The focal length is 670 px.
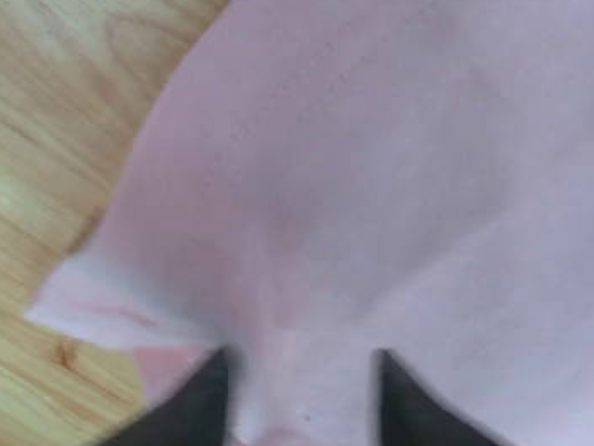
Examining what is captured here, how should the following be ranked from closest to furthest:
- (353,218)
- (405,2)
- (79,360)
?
(405,2) < (353,218) < (79,360)

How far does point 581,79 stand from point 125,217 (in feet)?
0.323

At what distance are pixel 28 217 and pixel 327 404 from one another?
0.090 meters

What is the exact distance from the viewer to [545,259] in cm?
15.4

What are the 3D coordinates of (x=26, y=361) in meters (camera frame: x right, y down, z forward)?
(-0.069, 0.035, 0.168)

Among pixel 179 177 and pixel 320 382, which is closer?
pixel 179 177

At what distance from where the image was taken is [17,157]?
13.9cm

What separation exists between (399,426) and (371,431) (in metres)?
0.085

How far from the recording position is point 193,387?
11.7 centimetres

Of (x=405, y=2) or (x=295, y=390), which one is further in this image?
(x=295, y=390)

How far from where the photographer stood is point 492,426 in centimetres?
18.4

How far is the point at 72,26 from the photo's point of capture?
0.125 metres

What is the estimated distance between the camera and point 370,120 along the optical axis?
0.136 m

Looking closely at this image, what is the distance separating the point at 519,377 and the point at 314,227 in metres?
0.073

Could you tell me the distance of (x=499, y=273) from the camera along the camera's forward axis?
6.15 inches

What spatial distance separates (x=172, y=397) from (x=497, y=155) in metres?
0.082

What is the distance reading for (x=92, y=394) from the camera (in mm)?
174

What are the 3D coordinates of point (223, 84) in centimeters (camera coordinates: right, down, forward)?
(-1.4, -2.7, 13.2)

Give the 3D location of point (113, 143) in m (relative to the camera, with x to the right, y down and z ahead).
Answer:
(-0.037, -0.016, 0.137)

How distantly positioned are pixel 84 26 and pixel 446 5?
0.219ft

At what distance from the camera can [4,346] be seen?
0.165 metres

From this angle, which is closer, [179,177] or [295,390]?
[179,177]

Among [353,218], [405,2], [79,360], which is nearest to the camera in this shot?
[405,2]
